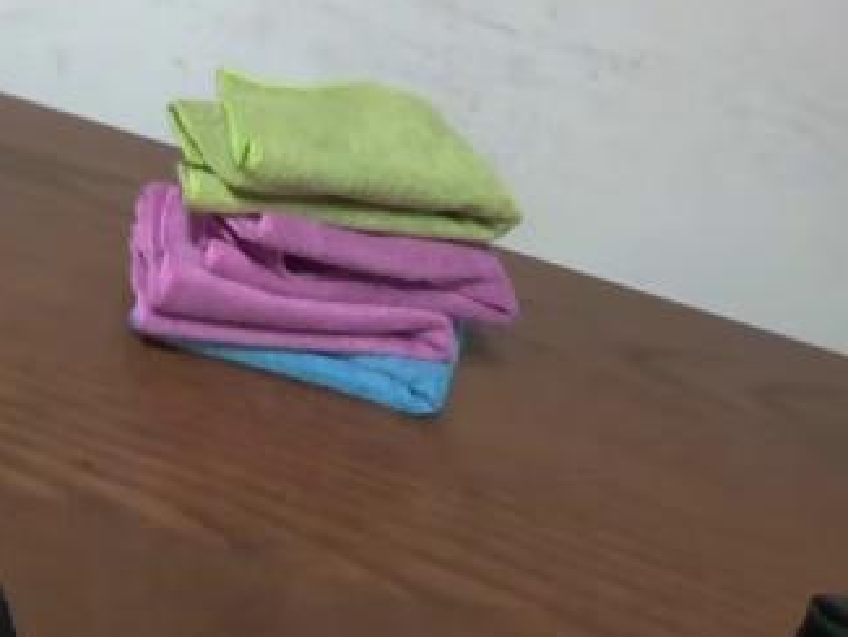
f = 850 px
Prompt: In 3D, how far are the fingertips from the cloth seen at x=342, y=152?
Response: That's about 31.6 cm.

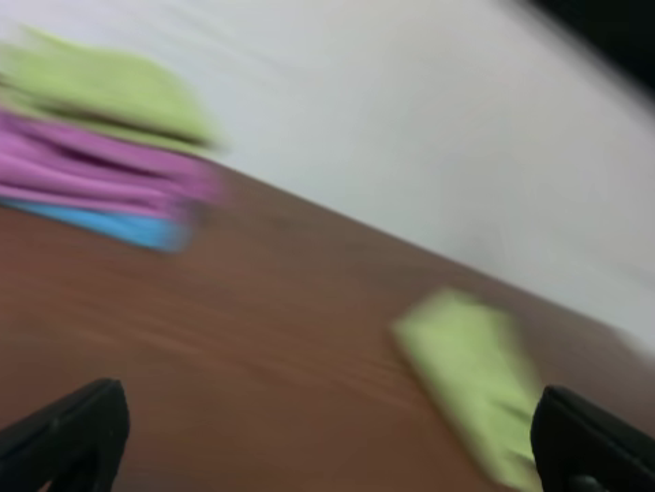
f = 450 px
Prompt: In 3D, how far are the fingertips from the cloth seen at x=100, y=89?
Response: That's about 33.7 cm.

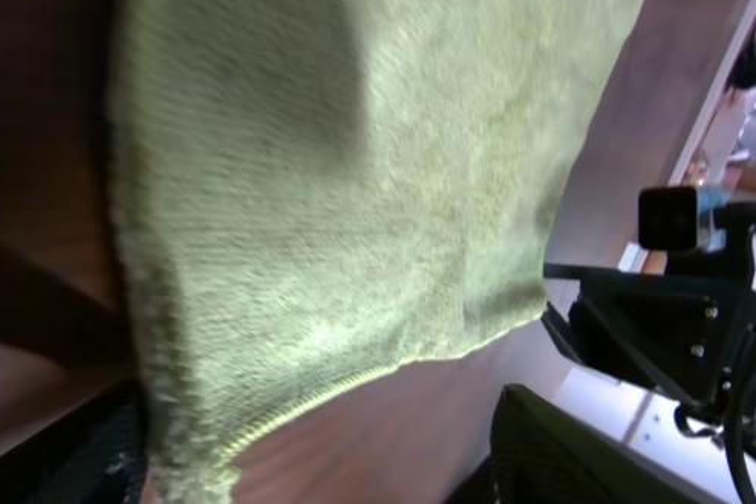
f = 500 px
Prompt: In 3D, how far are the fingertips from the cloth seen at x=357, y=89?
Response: That's about 7.2 cm.

